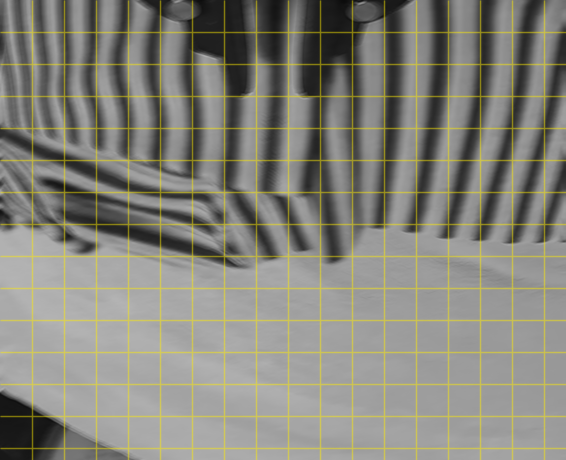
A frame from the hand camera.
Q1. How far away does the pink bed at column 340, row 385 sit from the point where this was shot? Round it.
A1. 32 centimetres

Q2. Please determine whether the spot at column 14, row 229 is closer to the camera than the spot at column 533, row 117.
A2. no

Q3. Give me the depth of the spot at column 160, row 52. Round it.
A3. 14 centimetres

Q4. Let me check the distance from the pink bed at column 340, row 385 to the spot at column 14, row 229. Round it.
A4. 32 centimetres

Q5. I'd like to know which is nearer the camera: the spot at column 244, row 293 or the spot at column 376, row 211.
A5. the spot at column 376, row 211

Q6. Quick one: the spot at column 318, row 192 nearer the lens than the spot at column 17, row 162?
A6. yes

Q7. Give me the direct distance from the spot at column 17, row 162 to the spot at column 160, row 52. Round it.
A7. 13 centimetres

